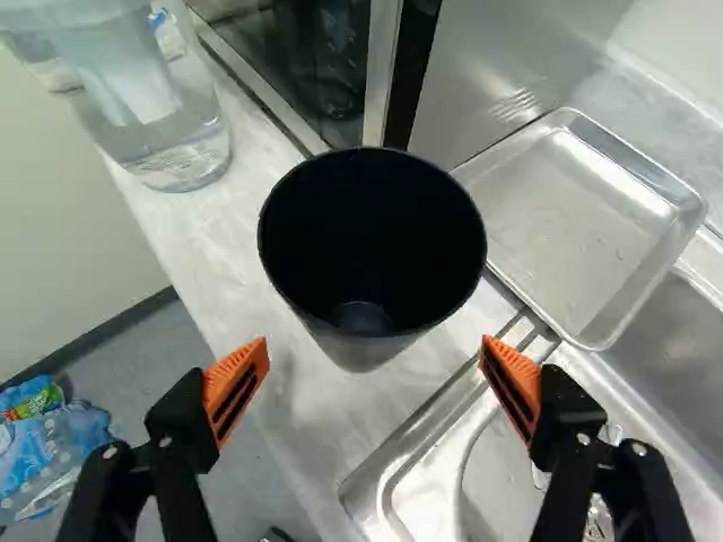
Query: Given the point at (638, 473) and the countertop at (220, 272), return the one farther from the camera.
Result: the countertop at (220, 272)
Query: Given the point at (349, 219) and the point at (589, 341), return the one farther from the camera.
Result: the point at (589, 341)
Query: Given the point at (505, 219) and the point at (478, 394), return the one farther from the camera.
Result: the point at (505, 219)
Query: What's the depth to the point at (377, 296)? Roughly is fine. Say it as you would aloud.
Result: two hundred thirty-two millimetres
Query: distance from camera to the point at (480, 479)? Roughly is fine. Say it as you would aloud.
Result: two hundred twenty-one millimetres
